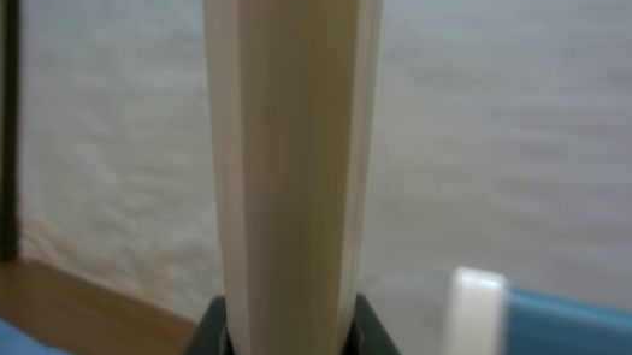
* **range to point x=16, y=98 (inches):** 33
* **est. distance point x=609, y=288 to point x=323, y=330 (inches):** 19
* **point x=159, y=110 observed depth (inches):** 27
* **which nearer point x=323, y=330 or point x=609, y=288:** point x=323, y=330
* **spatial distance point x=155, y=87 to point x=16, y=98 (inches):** 16
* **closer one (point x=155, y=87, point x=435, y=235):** point x=435, y=235
